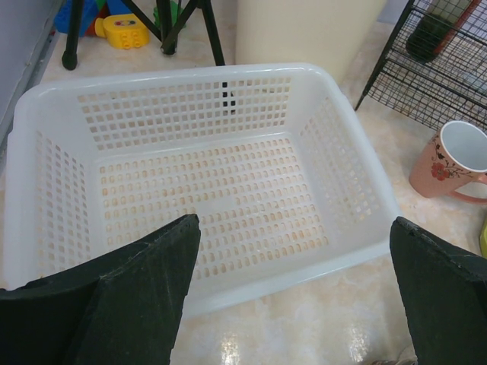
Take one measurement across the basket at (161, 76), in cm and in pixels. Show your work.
Actual span ≈ 35.6 cm
Edges: (5, 210), (387, 176)
Span in the image = √((387 - 5)² + (210 - 176)²) = 384 px
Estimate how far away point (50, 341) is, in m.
0.059
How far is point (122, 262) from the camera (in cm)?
8.9
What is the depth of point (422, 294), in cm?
11.1
